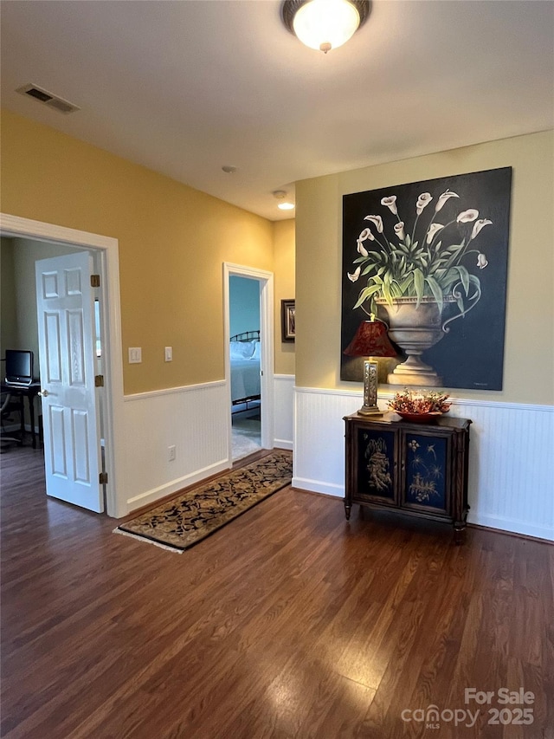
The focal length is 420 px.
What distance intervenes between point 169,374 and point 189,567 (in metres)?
1.66

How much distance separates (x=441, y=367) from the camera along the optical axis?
3.14 metres

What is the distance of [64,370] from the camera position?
344 centimetres

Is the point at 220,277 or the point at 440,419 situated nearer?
the point at 440,419

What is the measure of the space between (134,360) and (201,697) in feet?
7.60

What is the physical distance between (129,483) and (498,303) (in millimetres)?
3050

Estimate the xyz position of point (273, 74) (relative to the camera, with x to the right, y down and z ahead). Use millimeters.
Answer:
(-19, -1470, 2107)

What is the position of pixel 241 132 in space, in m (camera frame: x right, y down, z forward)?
(-0.23, -1.52, 2.73)

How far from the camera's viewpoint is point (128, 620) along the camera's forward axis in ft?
6.89

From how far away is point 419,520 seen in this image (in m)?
3.19

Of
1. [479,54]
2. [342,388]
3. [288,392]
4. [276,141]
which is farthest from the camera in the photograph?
[288,392]

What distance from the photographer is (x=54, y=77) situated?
2135mm

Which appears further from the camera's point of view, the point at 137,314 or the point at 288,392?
the point at 288,392

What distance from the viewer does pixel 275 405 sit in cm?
511

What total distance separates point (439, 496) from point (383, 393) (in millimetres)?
893

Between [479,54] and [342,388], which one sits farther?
[342,388]

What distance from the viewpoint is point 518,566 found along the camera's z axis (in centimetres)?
256

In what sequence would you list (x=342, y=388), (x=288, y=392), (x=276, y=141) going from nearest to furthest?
1. (x=276, y=141)
2. (x=342, y=388)
3. (x=288, y=392)

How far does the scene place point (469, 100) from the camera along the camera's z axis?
93.5 inches

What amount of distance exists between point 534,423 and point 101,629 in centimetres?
288

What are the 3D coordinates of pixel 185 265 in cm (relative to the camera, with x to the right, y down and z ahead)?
(-82, -93, 378)

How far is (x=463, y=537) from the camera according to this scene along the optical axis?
2.85m

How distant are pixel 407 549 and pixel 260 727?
1527 millimetres
